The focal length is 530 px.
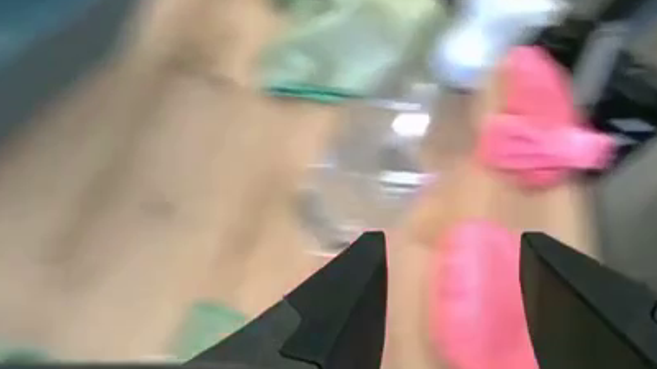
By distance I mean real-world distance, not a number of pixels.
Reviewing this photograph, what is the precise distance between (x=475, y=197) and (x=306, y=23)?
249 mm

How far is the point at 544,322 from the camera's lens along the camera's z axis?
0.288ft

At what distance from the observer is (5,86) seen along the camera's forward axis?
13.13 inches

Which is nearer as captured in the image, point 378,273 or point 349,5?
point 378,273

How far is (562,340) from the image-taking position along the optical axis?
0.265 ft

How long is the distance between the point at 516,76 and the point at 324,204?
1.359 ft

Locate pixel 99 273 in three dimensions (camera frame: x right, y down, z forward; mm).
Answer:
(-148, 58, 377)

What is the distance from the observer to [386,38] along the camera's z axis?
21.71 inches

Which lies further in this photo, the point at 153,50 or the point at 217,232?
the point at 153,50

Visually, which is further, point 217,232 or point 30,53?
point 217,232

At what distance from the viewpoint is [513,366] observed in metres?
0.445

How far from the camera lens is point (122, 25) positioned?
1.435 ft

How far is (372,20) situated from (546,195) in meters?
0.287

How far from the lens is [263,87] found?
1.696 ft

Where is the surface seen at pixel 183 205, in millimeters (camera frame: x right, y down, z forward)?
(-108, 16, 425)

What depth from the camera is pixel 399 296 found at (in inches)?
17.94

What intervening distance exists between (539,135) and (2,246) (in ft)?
1.665

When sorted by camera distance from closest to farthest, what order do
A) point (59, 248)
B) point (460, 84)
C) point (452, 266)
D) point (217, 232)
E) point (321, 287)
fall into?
point (321, 287) → point (460, 84) → point (59, 248) → point (217, 232) → point (452, 266)

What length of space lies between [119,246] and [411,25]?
14.41 inches

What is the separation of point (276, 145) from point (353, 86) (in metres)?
0.123

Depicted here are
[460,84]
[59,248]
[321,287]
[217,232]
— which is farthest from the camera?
[217,232]

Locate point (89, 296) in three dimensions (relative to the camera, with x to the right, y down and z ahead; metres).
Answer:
(-0.150, 0.071, 0.368)

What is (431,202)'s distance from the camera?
52.6cm
